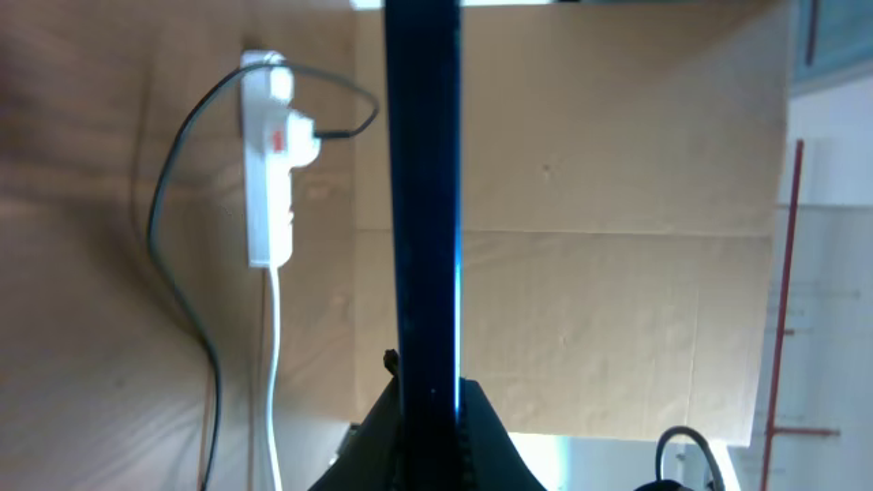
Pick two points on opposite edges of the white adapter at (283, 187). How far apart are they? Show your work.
Actual size ≈ 19.3 cm
Endpoints: (278, 67), (286, 259)
Size in the image = √((286 - 278)² + (259 - 67)²) = 192 px
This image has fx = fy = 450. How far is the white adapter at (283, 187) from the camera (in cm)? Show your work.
Distance from the camera = focal length × actual size / size in the image = 450 × 19.3 / 192 = 45.2 cm
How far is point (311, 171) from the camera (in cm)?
62.3
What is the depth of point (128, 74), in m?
0.28
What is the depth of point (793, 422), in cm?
323.0
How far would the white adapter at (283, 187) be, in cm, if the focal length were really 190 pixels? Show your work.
Distance from the camera = focal length × actual size / size in the image = 190 × 19.3 / 192 = 19.1 cm
